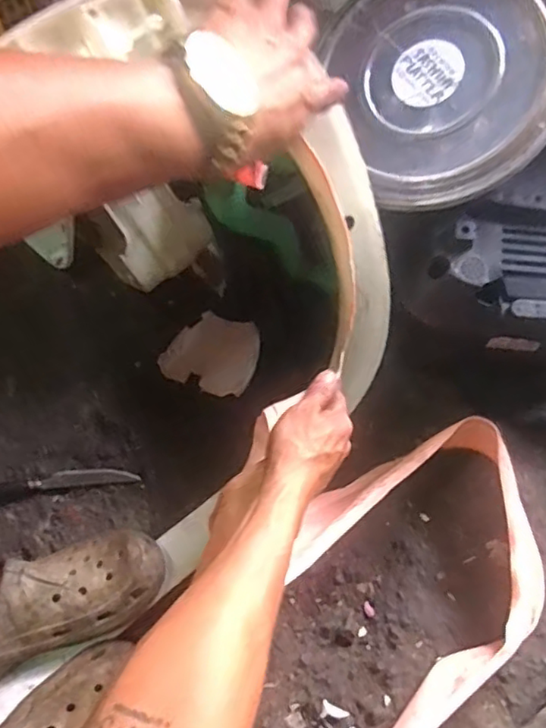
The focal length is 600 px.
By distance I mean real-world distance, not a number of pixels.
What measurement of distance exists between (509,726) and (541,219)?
533 millimetres

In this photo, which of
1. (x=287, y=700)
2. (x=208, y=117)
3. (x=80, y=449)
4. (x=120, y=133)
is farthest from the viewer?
(x=80, y=449)

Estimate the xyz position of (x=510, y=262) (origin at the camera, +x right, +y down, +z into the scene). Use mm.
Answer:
(230, -97, 579)

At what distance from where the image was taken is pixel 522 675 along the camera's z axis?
0.63m

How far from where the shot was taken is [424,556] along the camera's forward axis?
2.224 feet

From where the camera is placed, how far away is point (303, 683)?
626 mm

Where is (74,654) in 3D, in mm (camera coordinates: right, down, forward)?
(-194, 287, 582)

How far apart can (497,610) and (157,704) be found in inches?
17.62

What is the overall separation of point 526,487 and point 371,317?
28.5cm

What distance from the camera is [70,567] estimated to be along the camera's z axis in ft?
1.91

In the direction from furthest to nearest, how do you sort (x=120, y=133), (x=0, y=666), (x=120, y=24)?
(x=0, y=666), (x=120, y=24), (x=120, y=133)

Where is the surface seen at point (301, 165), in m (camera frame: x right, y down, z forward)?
(0.023, -0.152, 0.482)

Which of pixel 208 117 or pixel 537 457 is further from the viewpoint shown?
pixel 537 457

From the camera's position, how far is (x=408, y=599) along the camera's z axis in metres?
0.65

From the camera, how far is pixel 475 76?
21.47 inches

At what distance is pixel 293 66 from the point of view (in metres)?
0.39

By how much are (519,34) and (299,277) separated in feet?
1.03

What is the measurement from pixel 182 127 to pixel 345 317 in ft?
0.94

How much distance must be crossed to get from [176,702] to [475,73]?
21.59 inches

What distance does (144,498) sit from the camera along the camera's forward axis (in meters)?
0.69

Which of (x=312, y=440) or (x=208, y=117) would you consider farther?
(x=312, y=440)

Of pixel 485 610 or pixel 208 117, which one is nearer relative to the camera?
pixel 208 117

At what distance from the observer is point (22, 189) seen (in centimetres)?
24.1
